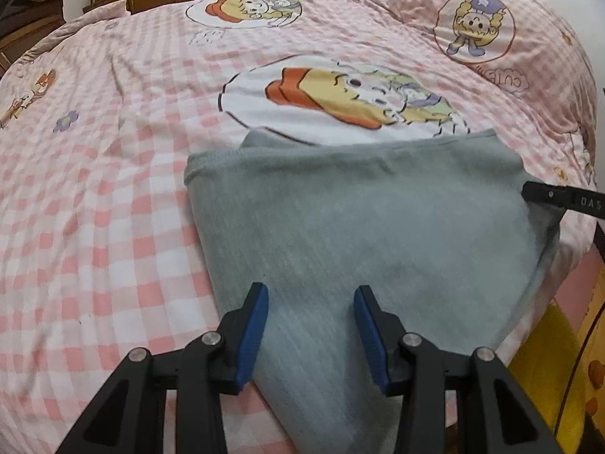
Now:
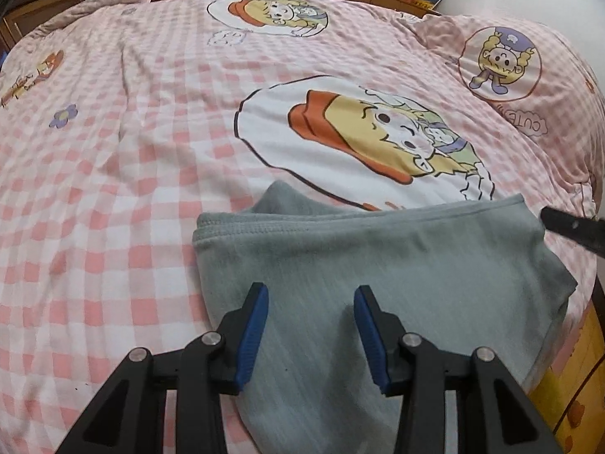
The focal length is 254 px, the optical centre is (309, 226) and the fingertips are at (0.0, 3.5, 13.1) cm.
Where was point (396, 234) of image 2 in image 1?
[361, 158]
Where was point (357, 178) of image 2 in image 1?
[329, 129]
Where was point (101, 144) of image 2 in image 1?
[103, 135]
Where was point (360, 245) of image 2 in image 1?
[327, 166]
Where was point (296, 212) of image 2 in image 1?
[268, 149]
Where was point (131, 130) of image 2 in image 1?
[129, 118]
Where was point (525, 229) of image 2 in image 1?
[501, 159]
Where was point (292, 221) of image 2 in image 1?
[265, 149]
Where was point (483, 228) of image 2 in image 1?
[454, 158]
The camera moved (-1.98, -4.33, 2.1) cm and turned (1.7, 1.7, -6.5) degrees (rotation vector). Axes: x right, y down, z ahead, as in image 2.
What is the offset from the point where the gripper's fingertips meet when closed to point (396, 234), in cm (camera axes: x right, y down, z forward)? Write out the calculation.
Match in image 1: (361, 158)
Lens distortion: small
Corrected for the turn = (361, 158) rotated by (-1.7, -1.7, 6.5) degrees = (360, 172)
Shift in y = 172 - 234 = -62 px
Pixels from centre = 172 - 226 = -54 px
Depth = (focal length * move down - pixels from centre * move ahead) / shift = (254 * (-4.33) - (-54) * 2.1) / (-62) = (-1099.82 - (-113.4)) / (-62) = -986.42 / (-62) = 15.9 cm
Right of the camera ≈ 5.7 cm
Down from the camera ≈ 0.6 cm
From the fingertips = (right, down, depth) - fingertips = (5.7, 0.6, 15.9) - (0.0, 3.5, 13.1) = (5.7, -2.9, 2.8) cm
Between the fingers? no
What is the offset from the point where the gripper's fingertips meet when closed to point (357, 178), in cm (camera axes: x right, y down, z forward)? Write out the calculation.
Match in image 1: (329, 129)
Lens distortion: too large to triangulate
Depth ≈ 21.2 cm
Right of the camera ≈ 4.2 cm
Down from the camera ≈ -4.1 cm
From the fingertips = (right, down, depth) - fingertips = (4.2, -4.1, 21.2) - (0.0, 3.5, 13.1) = (4.2, -7.6, 8.1) cm
Between the fingers? no
